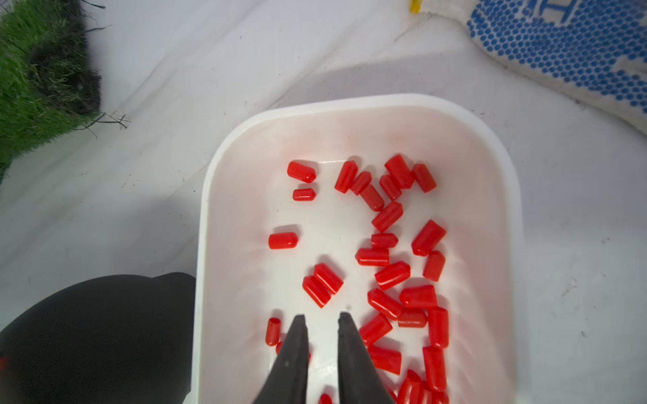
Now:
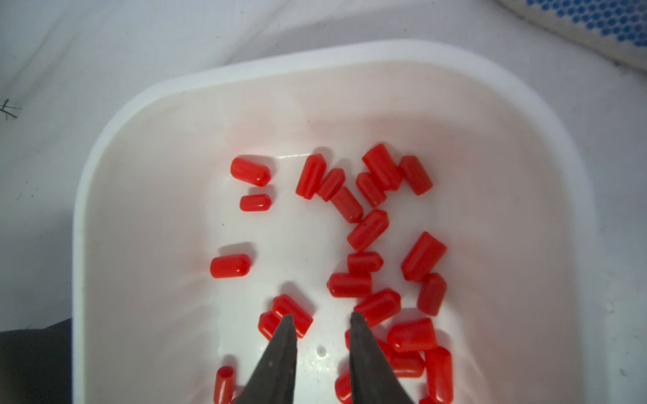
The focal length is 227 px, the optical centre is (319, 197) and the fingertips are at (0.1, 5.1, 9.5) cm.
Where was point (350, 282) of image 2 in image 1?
[372, 255]
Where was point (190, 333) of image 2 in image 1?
[249, 289]
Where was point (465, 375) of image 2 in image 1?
[458, 328]
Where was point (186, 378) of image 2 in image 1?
[245, 323]
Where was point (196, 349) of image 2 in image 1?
[252, 302]
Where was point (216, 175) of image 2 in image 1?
[275, 174]
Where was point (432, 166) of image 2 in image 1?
[437, 171]
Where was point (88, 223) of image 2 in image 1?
[209, 211]
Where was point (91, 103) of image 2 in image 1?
[183, 120]
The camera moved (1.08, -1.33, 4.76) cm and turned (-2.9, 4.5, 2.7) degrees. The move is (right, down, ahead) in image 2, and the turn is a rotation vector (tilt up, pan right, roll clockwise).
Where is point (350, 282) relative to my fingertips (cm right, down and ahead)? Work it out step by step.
Match in image 1: (372, 255)
Lens distortion: small
Without the rotation = (372, 255) rotated by (2.9, -4.5, -2.7) degrees = (355, 240)
Shift in y = 240 − 282 = -42 px
Pixels from centre = 240 − 197 = 43 px
Depth = (focal length × move down − pixels from centre × move ahead) / shift = (227 × (-1.33) − 43 × 4.76) / (-42) = (-301.91 − 204.68) / (-42) = -506.59 / (-42) = 12.1 cm
Right of the camera ≈ 1.6 cm
Down from the camera ≈ 4.2 cm
From the fingertips = (right, down, depth) − fingertips = (1.6, 4.2, 12.1) − (0.1, 5.1, 9.5) = (1.5, -0.9, 2.6) cm
Between the fingers? no
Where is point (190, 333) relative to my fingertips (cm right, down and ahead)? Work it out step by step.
Match in image 1: (249, 289)
Lens distortion: small
Without the rotation = (249, 289) rotated by (2.9, -4.5, -2.7) degrees = (235, 282)
Shift in y = 282 − 333 = -51 px
Pixels from centre = 282 − 197 = 85 px
Depth = (focal length × move down − pixels from centre × move ahead) / shift = (227 × (-1.33) − 85 × 4.76) / (-51) = (-301.91 − 404.6) / (-51) = -706.51 / (-51) = 13.9 cm
Right of the camera ≈ -7.9 cm
Down from the camera ≈ 7.8 cm
From the fingertips = (right, down, depth) − fingertips = (-7.9, 7.8, 13.9) − (0.1, 5.1, 9.5) = (-8.0, 2.7, 4.4) cm
Between the fingers? no
